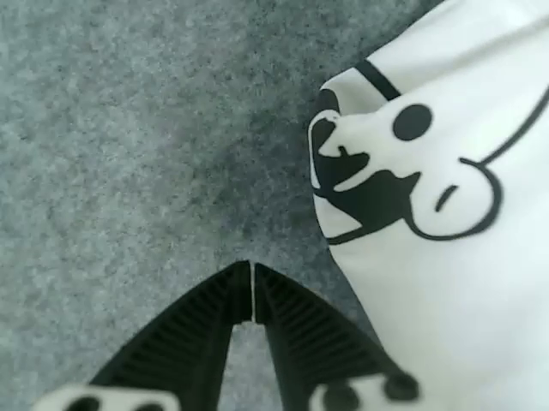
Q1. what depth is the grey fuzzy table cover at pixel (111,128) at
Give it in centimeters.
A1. Depth: 15.8 centimeters.

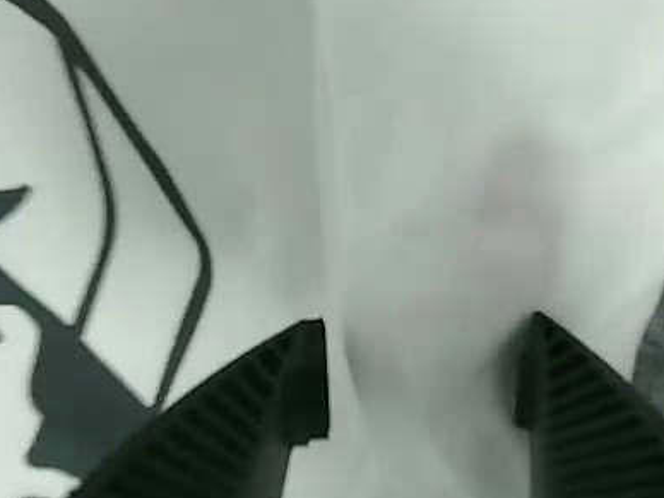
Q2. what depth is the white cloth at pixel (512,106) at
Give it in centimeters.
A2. Depth: 13.3 centimeters.

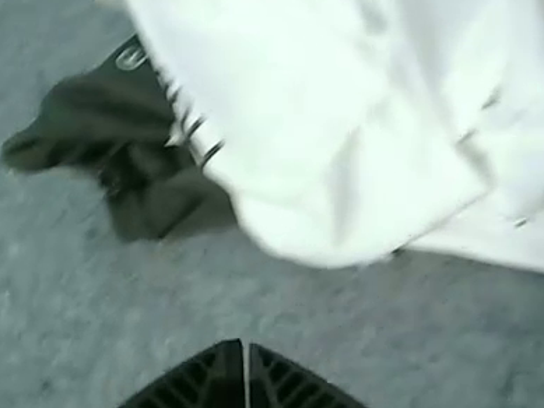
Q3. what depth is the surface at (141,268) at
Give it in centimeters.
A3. Depth: 30.7 centimeters.

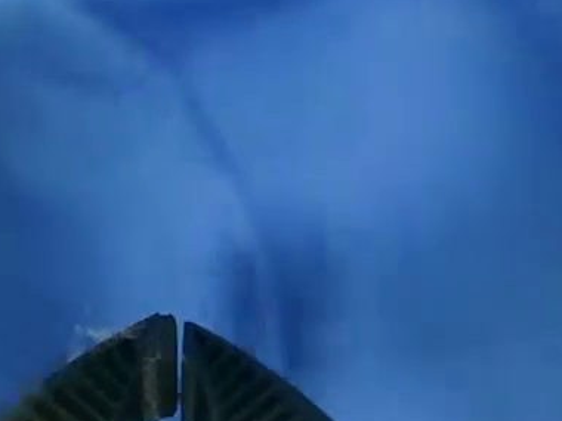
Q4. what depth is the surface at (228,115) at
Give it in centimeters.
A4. Depth: 14.1 centimeters.

